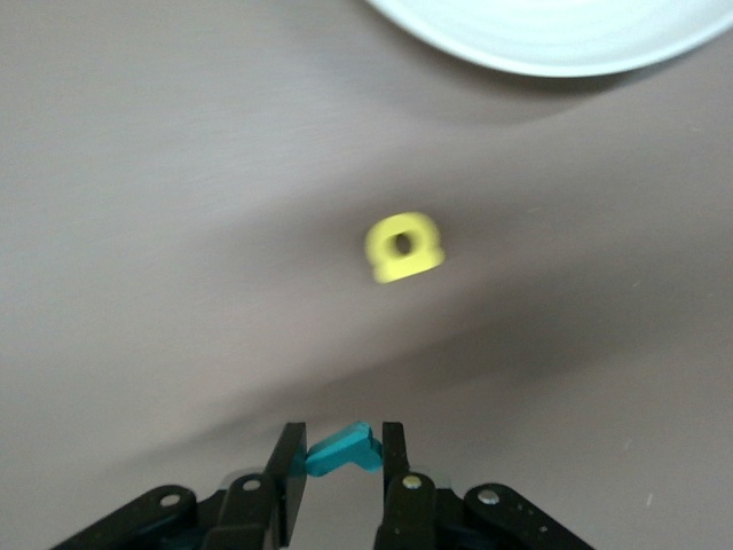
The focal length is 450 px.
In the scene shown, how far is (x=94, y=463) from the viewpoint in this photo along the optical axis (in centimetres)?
20.1

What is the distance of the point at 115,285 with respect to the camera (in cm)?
18.4

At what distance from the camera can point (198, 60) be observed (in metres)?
0.166

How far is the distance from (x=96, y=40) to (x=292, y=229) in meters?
0.099

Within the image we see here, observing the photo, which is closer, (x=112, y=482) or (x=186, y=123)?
(x=186, y=123)

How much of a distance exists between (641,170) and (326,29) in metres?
0.138

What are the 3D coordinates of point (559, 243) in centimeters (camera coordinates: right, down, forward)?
(8.0, -1.5, 18.6)

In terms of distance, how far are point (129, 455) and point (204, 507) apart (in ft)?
0.361

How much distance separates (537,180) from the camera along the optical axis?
180mm

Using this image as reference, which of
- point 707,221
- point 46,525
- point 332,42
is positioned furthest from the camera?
point 46,525

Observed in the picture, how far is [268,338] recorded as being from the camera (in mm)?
191

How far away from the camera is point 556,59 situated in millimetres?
153

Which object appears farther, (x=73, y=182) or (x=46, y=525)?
(x=46, y=525)

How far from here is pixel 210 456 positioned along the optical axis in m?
0.202

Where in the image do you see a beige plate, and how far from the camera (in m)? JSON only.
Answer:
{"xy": [550, 47], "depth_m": 0.156}

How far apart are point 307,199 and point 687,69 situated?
15.8 cm

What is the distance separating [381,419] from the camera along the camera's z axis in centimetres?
20.2

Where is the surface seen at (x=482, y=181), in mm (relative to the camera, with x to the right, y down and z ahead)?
(46, -40, 180)
